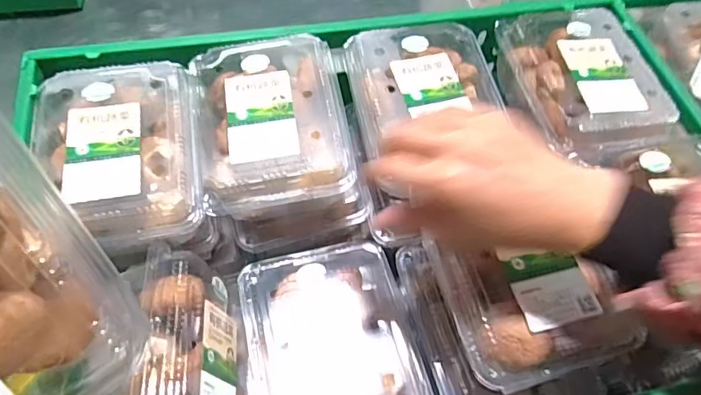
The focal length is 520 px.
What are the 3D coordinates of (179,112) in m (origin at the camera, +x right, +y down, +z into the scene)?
(-0.144, -0.072, 0.436)

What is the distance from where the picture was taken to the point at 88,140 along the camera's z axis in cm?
40.8

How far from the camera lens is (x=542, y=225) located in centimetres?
30.0

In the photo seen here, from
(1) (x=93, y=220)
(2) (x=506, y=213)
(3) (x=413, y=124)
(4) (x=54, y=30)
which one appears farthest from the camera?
(4) (x=54, y=30)

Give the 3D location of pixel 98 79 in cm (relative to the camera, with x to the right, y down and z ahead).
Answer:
(-21.3, -10.0, 43.8)

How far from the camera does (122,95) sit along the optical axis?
0.439 meters

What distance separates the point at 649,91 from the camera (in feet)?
1.543

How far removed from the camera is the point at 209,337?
0.393 m

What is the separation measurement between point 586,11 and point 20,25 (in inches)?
31.42

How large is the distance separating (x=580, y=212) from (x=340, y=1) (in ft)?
2.223

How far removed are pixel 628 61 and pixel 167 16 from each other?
679 millimetres

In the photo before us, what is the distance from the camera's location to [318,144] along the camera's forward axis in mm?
419

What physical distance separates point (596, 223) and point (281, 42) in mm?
322

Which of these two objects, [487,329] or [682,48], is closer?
[487,329]

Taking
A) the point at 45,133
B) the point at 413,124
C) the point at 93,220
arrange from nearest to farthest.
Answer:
1. the point at 413,124
2. the point at 93,220
3. the point at 45,133

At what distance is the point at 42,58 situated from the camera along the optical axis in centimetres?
46.6

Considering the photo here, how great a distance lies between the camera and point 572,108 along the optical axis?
458mm

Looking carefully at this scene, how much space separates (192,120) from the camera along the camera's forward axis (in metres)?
0.452

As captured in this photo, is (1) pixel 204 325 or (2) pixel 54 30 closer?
(1) pixel 204 325

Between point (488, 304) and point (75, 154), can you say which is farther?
point (75, 154)

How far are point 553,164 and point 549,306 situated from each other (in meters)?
0.106

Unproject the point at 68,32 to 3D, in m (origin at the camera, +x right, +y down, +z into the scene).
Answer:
(-0.434, -0.254, 0.797)

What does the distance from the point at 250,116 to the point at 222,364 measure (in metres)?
0.201
